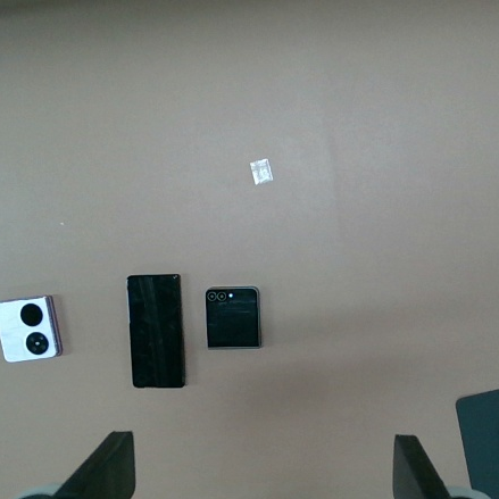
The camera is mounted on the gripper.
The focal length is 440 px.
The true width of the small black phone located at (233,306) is 7.2 cm.
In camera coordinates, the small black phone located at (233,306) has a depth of 59.8 cm.
